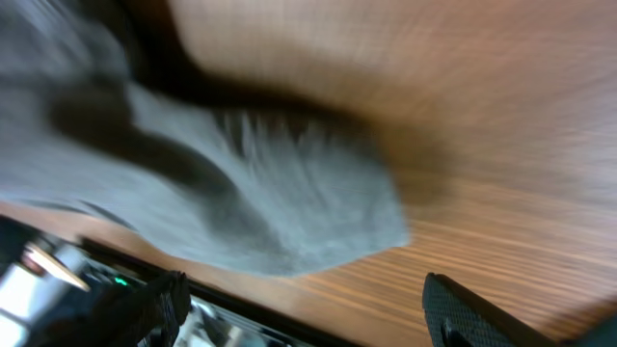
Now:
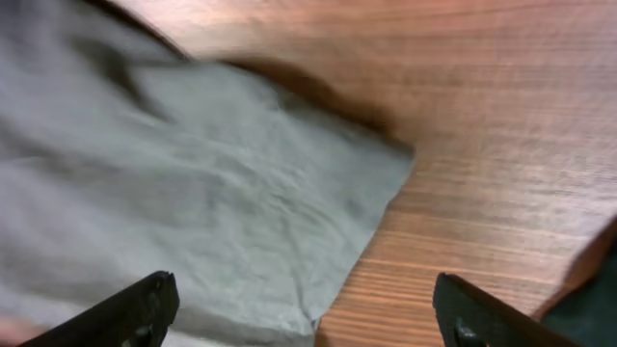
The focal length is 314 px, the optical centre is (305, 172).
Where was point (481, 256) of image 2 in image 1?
[535, 240]
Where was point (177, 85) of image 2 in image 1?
[229, 53]
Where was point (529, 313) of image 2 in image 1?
[584, 300]
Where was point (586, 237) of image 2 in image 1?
out of view
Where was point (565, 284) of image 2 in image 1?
out of view
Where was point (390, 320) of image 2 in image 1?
hidden
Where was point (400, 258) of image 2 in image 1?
[446, 231]
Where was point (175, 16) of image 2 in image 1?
out of view
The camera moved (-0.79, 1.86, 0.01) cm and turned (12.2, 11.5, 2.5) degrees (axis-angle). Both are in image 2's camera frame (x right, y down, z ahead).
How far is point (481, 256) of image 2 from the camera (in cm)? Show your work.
Same point in image 1: (535, 240)
Lens distortion: small
With the camera's turn undone = (535, 240) rotated by (-12.2, -11.5, -2.5) degrees = (464, 293)
Parallax in y = 293 - 256 = 37 px
Pixels from centre = 293 - 172 = 121 px
Depth = (focal length * move down - pixels from centre * move ahead) / parallax = (314 * 1.86 - 121 * 0.01) / 37 = (584.04 - 1.21) / 37 = 582.83 / 37 = 15.8 cm
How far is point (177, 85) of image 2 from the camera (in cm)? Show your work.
Same point in image 1: (229, 53)
Lens distortion: small
With the camera's turn undone = (229, 53) rotated by (-12.2, -11.5, -2.5) degrees = (160, 124)
Parallax in y = 124 - 85 = 39 px
Pixels from centre = 124 - 172 = -48 px
Depth = (focal length * move down - pixels from centre * move ahead) / parallax = (314 * 1.86 - (-48) * 0.01) / 39 = (584.04 - (-0.48)) / 39 = 584.52 / 39 = 15.0 cm
